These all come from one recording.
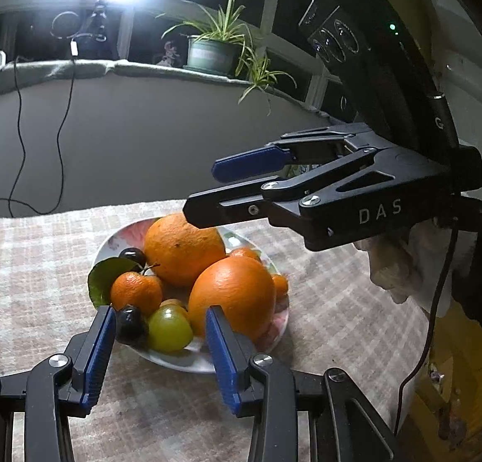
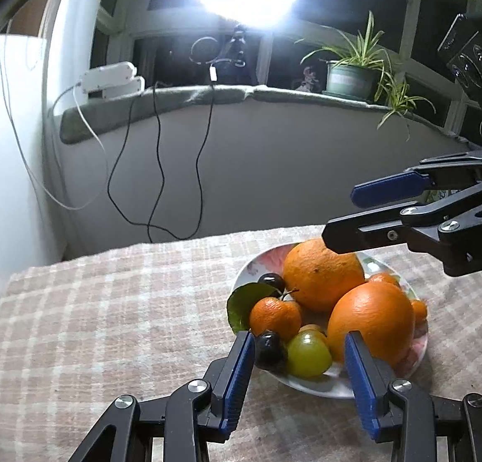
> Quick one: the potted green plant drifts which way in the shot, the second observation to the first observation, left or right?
left
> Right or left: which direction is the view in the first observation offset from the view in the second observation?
right
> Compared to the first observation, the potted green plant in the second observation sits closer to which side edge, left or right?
right
